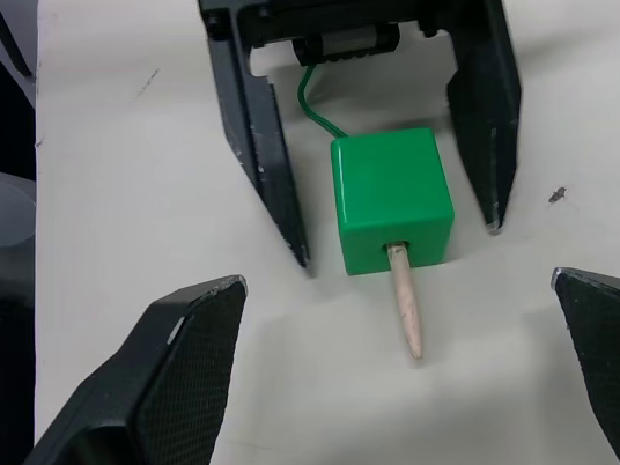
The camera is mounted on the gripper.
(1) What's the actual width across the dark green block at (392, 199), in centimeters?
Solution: 2.8
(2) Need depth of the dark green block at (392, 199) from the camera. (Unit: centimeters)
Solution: 11.2
